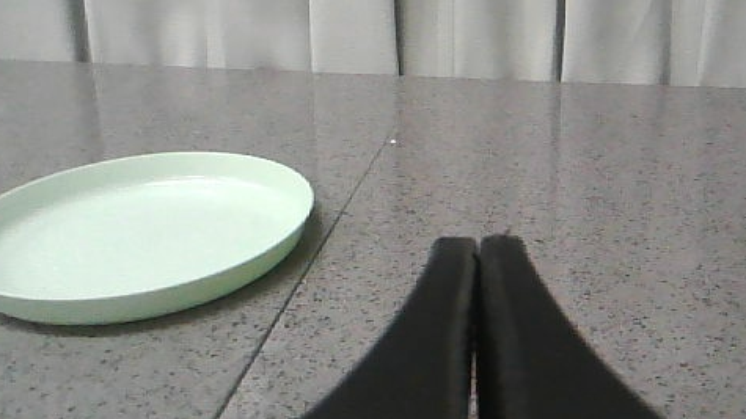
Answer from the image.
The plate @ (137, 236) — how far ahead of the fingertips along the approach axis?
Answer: Approx. 0.287 m.
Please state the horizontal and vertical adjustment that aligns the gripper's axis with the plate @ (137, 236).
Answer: 0.191 m to the left / 0.162 m down.
